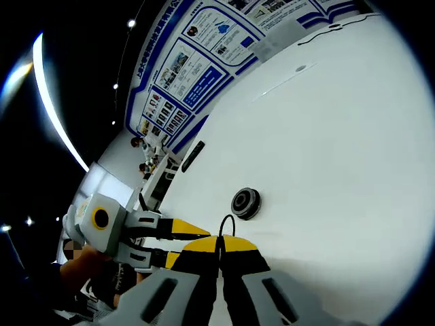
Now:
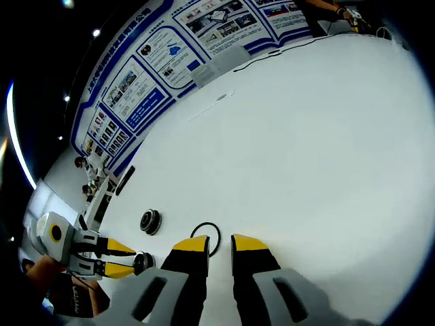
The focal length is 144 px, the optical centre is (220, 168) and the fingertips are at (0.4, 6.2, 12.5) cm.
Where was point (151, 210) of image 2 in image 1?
[249, 190]
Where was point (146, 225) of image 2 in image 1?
[243, 208]
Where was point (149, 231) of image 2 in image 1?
[246, 216]
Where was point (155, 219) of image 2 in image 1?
[255, 201]
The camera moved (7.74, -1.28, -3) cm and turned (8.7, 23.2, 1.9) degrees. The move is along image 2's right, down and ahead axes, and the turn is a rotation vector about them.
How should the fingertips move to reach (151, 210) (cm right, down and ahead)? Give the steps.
Match in image 1: (249, 190)
Lens distortion: too large to triangulate
Depth by eye ≈ 21.1 cm
Right of the camera ≈ -11.4 cm
Down from the camera ≈ 7.0 cm
From the fingertips = (right, down, depth) − fingertips = (-11.4, 7.0, 21.1) − (0.4, 6.2, 12.5) = (-11.8, 0.8, 8.6) cm
Between the fingers? no
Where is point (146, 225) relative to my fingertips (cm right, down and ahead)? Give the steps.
Match in image 1: (243, 208)
Lens distortion: too large to triangulate
Depth by eye ≈ 19.6 cm
Right of the camera ≈ -11.8 cm
Down from the camera ≈ 9.1 cm
From the fingertips = (right, down, depth) − fingertips = (-11.8, 9.1, 19.6) − (0.4, 6.2, 12.5) = (-12.2, 2.9, 7.1) cm
Between the fingers? no
